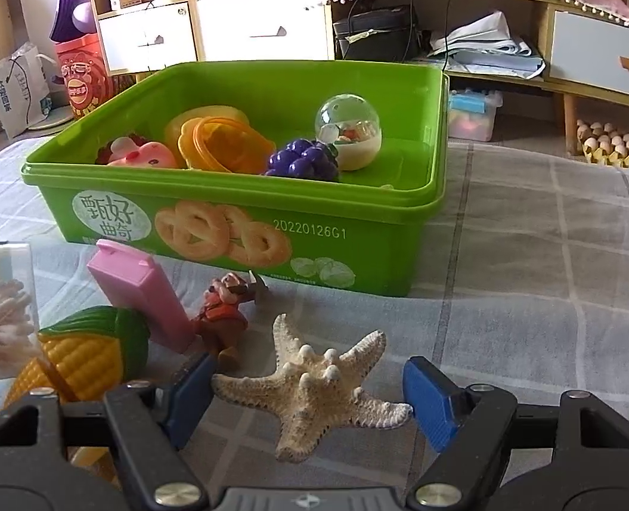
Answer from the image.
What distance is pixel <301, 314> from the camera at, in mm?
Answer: 217 millimeters
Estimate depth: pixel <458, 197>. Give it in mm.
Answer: 294 millimeters
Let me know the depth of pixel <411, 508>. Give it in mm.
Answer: 54 millimeters
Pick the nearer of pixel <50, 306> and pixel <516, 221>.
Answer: pixel <50, 306>
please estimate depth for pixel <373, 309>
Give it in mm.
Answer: 212 millimeters
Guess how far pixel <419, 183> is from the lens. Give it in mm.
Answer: 302 millimeters
